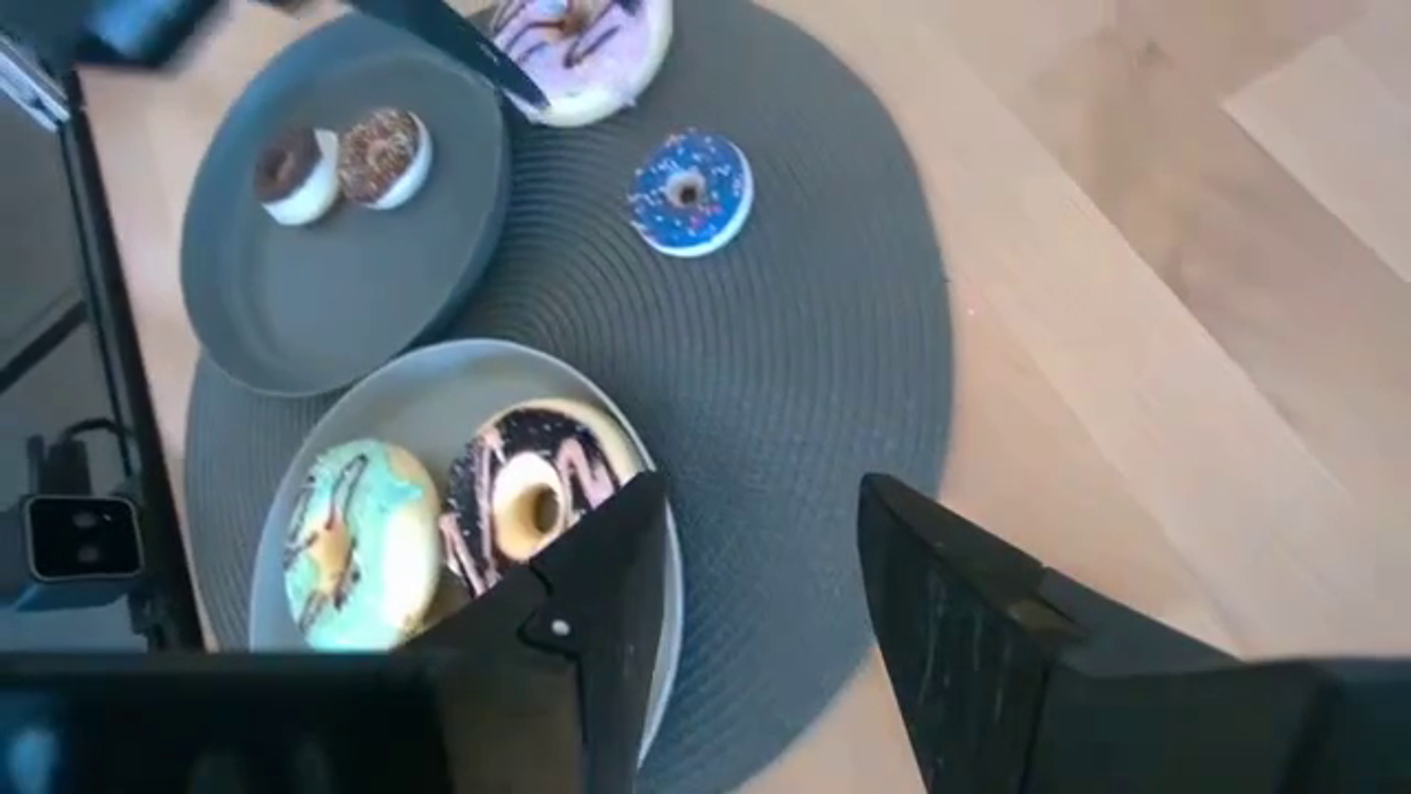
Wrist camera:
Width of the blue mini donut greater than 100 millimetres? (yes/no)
no
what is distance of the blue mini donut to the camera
It's about 278 millimetres away.
